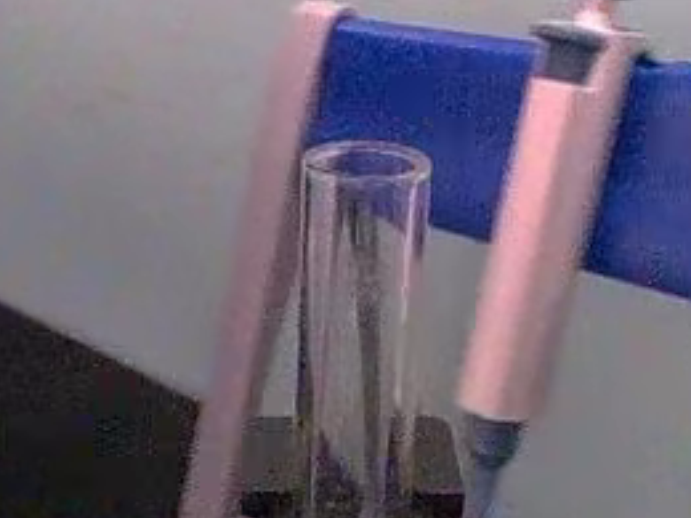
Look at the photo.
From where this photo was taken, how far away is the surface at (59, 429)? Answer in a sentence.
The camera's distance to the surface at (59, 429) comes out to 0.624 meters.
distance from camera to the surface at (155, 253)? Use a full sentence.
From the viewpoint of this photo, the surface at (155, 253) is 0.668 meters away.
which of the surface at (556, 115) and the surface at (41, 293) does the camera see from farther away
Use a full sentence.
Of the pair the surface at (556, 115) and the surface at (41, 293), the one farther out is the surface at (41, 293).
